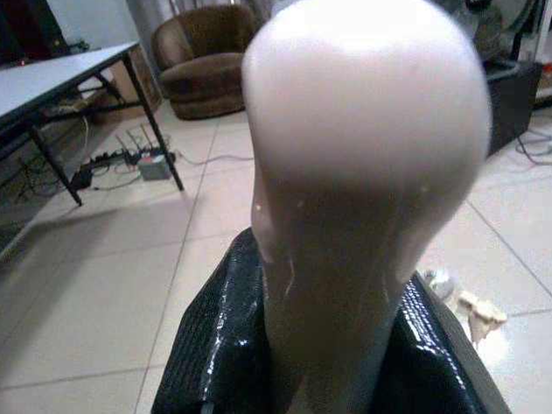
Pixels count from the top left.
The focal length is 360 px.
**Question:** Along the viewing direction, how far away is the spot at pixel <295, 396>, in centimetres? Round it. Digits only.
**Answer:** 6

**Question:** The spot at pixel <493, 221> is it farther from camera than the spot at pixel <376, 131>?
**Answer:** Yes.

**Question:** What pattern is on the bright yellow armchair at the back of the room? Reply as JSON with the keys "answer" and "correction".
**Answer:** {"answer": null, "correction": "The armchair at the back is brown, not bright yellow."}

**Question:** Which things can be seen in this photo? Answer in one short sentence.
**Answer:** There is a smooth pale rounded object, glossy black material, a table, an armchair, cables, a small grey box and a tiled floor.

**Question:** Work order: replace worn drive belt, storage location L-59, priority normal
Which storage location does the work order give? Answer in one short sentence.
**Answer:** The storage location is L-59.

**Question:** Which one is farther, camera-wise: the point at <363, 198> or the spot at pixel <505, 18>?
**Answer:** spot at pixel <505, 18>

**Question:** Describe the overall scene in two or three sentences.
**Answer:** This is an indoor room seen from a low viewpoint, with a smooth, rounded object filling the middle of the foreground above some shiny dark material. Behind it are furniture and loose cables, and a few crumpled bits lie on the floor to the right.

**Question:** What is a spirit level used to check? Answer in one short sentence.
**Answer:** A spirit level checks whether a surface is truly horizontal or vertical.

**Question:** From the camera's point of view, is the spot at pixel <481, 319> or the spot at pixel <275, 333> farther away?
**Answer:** spot at pixel <481, 319>

